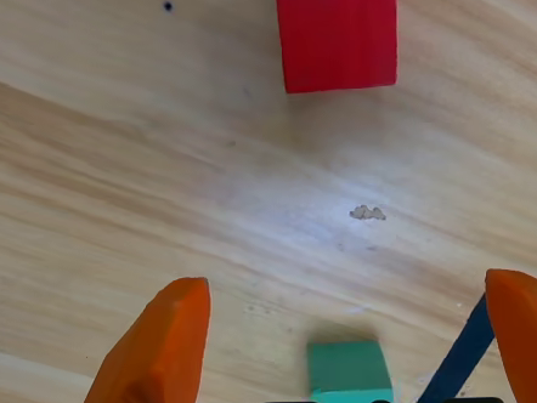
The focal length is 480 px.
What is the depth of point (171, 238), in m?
0.231
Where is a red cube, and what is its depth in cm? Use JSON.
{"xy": [335, 12], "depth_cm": 15.7}
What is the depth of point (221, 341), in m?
0.257
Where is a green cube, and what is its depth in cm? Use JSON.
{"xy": [349, 373], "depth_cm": 23.7}
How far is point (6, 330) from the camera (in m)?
0.248
